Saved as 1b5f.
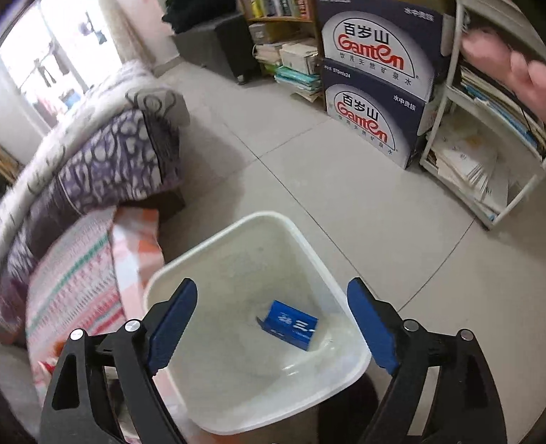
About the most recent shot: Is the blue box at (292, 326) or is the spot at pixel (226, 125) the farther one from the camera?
The spot at pixel (226, 125)
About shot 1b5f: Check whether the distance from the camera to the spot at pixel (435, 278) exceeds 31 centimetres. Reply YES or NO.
YES
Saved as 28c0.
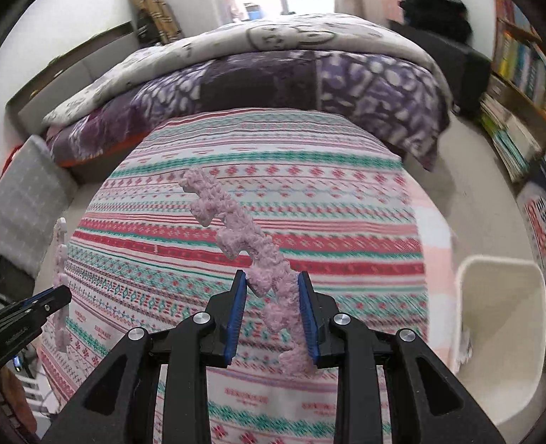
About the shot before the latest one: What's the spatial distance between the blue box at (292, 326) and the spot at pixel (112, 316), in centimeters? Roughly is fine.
31 centimetres
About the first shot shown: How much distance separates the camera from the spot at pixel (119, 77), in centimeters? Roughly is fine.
58 centimetres
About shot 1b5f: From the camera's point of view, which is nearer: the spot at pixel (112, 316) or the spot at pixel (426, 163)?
The spot at pixel (112, 316)
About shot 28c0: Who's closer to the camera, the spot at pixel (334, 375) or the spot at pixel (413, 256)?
The spot at pixel (334, 375)
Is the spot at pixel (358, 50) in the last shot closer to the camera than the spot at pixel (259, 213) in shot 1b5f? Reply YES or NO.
NO
